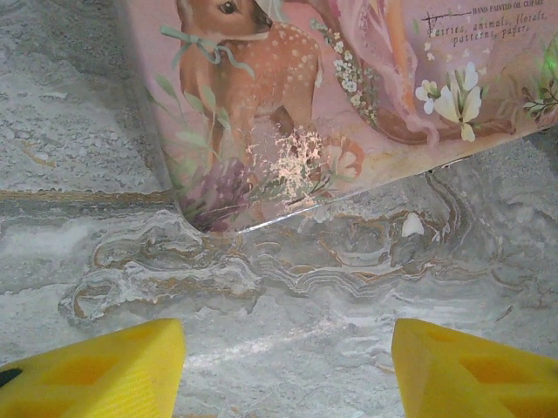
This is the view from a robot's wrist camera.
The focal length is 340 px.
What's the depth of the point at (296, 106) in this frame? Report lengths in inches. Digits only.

4.5

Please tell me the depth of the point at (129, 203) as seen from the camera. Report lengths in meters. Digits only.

0.175

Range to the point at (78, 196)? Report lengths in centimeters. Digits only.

16.5

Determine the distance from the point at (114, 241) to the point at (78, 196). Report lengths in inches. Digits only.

1.1

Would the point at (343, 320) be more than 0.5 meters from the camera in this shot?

nope

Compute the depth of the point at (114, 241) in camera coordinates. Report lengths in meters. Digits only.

0.174

